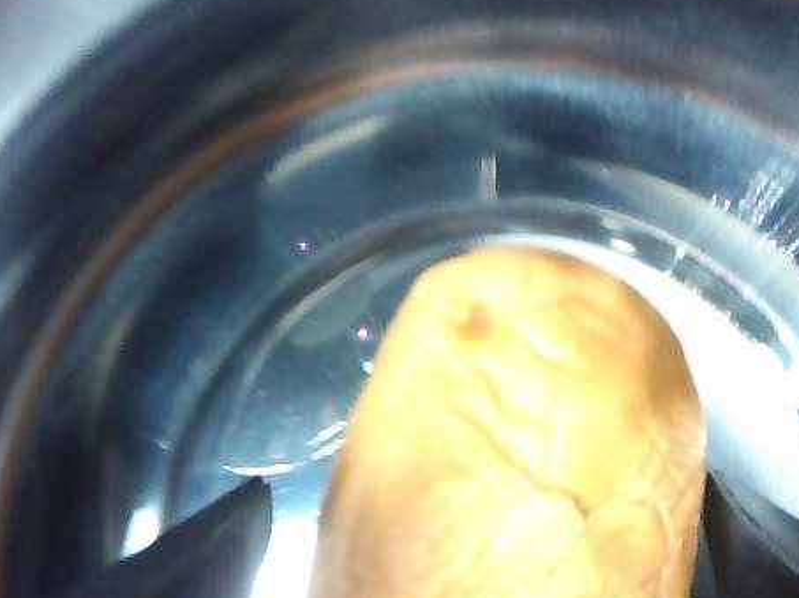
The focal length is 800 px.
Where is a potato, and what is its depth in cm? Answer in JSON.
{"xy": [501, 575], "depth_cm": 9.0}
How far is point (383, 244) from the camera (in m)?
0.18
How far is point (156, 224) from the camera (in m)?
0.16
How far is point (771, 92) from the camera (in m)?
0.13
